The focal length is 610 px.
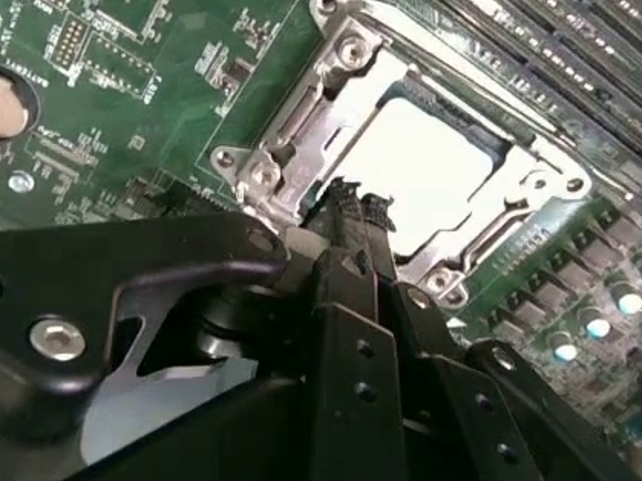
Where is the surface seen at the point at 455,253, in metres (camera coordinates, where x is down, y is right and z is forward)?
(0.004, 0.044, 0.200)

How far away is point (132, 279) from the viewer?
0.278 feet

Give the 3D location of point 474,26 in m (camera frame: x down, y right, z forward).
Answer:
(-0.057, 0.041, 0.165)

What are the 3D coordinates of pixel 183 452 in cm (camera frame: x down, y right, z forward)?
(2.4, -1.6, 6.8)

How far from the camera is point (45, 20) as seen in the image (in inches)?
6.66

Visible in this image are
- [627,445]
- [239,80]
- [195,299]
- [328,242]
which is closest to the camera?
[195,299]

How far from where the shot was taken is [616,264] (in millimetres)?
206

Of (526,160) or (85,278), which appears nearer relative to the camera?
(85,278)

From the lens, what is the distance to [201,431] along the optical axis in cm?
7.2

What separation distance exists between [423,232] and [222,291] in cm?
10.3

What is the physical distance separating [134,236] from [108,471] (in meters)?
0.040

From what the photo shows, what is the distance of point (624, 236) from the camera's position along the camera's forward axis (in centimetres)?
19.7

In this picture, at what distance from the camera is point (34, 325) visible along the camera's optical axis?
0.227 feet

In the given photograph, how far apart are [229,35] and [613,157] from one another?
11.9 centimetres

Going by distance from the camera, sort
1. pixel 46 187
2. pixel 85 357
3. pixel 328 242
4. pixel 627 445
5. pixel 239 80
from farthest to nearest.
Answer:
pixel 627 445, pixel 46 187, pixel 239 80, pixel 328 242, pixel 85 357

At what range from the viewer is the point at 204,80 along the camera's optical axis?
17.7 cm

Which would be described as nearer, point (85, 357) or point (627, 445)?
point (85, 357)

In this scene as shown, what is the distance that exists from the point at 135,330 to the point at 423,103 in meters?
0.113

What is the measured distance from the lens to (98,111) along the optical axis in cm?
18.3

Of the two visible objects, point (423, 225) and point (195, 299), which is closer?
point (195, 299)

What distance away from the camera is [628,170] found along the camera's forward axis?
0.188 meters

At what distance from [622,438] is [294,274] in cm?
20.3

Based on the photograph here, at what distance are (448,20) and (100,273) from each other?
0.399ft
